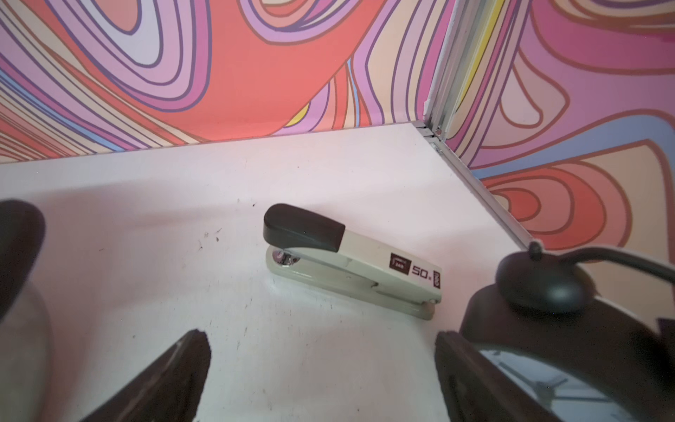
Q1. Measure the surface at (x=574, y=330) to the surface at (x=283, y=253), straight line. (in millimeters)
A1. 195 mm

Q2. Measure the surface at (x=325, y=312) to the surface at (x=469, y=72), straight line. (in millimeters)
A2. 411 mm

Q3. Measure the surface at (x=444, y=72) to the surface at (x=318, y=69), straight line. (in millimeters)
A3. 217 mm

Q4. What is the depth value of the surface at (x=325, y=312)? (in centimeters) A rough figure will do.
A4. 20 cm

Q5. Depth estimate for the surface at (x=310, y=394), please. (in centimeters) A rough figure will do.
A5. 17 cm

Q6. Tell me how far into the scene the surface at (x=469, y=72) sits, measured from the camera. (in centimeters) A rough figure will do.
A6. 38 cm

